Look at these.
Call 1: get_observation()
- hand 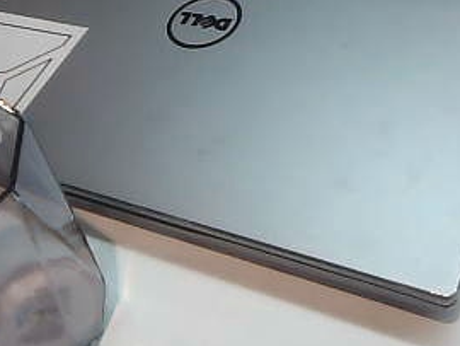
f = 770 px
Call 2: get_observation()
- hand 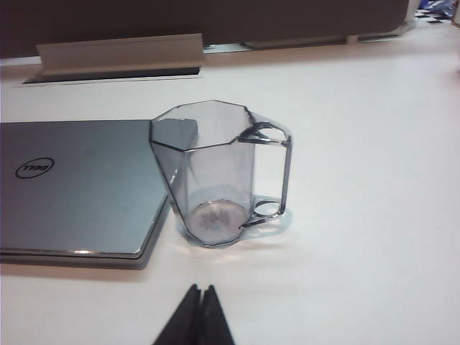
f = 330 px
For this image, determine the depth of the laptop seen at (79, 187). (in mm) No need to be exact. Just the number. 330
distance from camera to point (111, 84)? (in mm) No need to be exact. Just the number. 635
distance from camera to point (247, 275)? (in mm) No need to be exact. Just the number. 254
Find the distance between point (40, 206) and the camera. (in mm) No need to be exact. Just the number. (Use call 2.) 311
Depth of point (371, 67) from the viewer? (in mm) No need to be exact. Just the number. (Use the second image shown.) 591
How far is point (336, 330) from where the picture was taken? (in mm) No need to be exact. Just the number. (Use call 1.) 299
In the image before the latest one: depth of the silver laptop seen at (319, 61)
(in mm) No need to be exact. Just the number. 359
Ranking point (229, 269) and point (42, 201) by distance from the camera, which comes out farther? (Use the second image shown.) point (42, 201)
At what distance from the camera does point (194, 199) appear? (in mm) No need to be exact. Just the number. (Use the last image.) 250
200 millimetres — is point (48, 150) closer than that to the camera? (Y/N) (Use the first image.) N
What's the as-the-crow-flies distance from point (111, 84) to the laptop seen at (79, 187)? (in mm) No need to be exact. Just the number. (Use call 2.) 366
